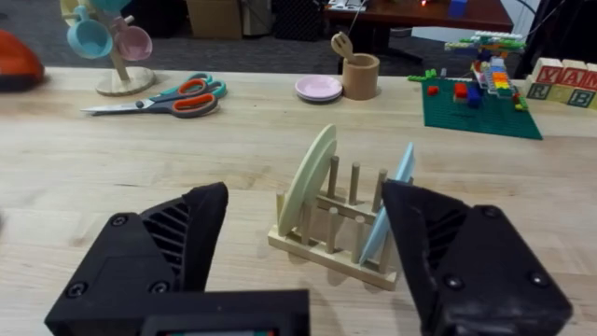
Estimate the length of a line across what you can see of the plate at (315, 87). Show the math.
Physical size: about 7.8 cm
Opposite edges: (295, 86), (341, 86)
Size in pixels = 341 - 295 = 46 px
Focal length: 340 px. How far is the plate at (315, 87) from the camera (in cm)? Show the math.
Distance from the camera = focal length * physical size / size in pixels = 340 * 7.8 / 46 = 57.7 cm
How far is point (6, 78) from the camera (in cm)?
57.9
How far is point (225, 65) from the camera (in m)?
2.72
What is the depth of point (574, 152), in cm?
45.9
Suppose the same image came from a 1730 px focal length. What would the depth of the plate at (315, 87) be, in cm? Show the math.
Distance from the camera = focal length * physical size / size in pixels = 1730 * 7.8 / 46 = 293.3 cm
